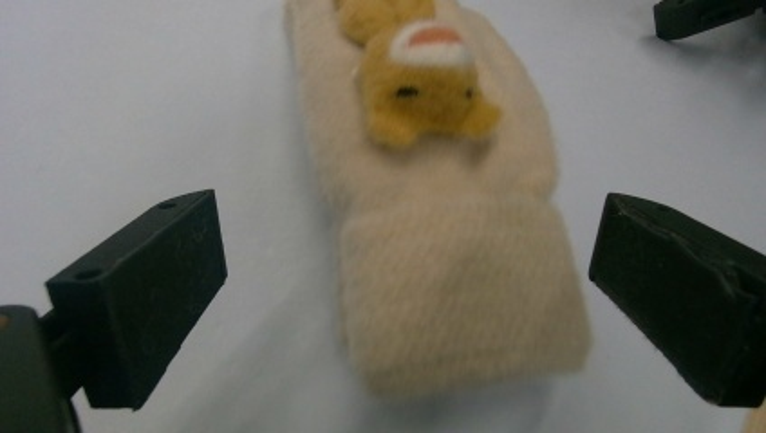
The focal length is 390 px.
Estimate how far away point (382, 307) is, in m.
0.104
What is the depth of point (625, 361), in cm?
14.7
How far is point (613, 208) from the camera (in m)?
0.081
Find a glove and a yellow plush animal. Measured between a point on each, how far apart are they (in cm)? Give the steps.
Glove: pixel (461, 289), depth ≈ 10.5 cm
Yellow plush animal: pixel (425, 85), depth ≈ 12.1 cm
Gap across the image ≈ 6.1 cm
Depth gap = 12.1 − 10.5 = 1.6 cm
Straight-line distance = √(gap across the image² + depth gap²) = √(6.1² + 1.6²) = 6.3 cm
